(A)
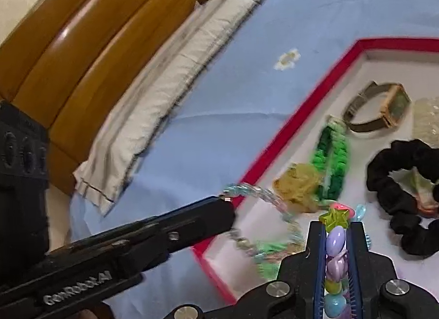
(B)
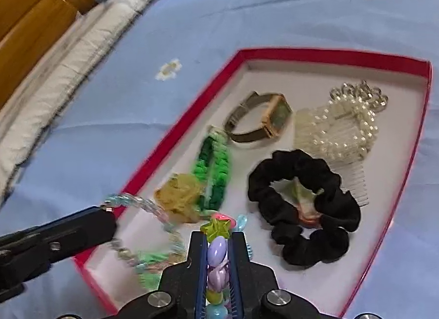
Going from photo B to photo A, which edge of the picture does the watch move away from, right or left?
left
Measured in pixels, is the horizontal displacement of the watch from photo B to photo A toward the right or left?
right
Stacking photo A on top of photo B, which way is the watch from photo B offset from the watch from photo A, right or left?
left
